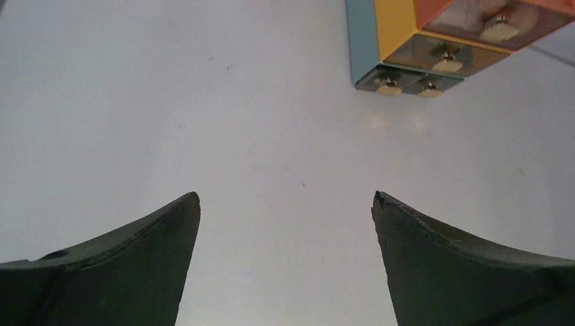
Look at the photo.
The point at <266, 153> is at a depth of 40.8 centimetres.
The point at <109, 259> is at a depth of 7.4 centimetres.
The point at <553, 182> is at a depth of 58.4 centimetres.
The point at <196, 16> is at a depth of 41.5 centimetres.
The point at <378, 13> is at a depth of 40.8 centimetres.
